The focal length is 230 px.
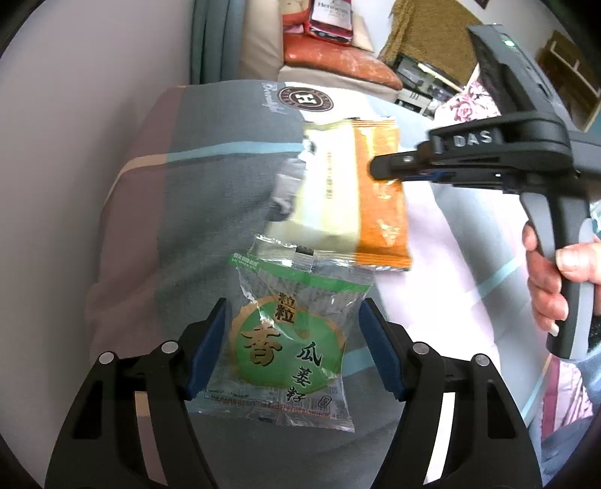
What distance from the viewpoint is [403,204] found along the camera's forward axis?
0.161m

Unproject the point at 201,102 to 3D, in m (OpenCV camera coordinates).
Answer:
(-0.121, -0.184, 0.241)

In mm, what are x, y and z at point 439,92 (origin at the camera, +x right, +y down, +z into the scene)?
(1046, -1098, 1145)

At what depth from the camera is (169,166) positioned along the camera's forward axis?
181 millimetres

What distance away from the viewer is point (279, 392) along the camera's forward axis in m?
0.084

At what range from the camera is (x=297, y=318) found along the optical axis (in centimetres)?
9.8

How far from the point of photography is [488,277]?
0.678 ft

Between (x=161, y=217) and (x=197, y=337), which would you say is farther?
(x=161, y=217)

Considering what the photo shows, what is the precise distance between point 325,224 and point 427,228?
0.135 meters

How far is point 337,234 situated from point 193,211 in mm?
108

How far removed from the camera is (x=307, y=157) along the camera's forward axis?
17.0cm

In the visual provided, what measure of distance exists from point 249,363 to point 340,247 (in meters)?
0.095

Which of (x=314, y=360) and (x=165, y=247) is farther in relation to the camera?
(x=165, y=247)

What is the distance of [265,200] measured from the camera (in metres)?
0.183

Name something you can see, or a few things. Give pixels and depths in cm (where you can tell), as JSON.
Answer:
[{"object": "clear green-printed wrapper", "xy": [289, 338]}, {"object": "striped pillow", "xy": [210, 196], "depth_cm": 17.3}]

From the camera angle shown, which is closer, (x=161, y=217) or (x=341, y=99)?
(x=161, y=217)

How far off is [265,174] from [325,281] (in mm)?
122

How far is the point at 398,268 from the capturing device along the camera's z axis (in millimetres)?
157
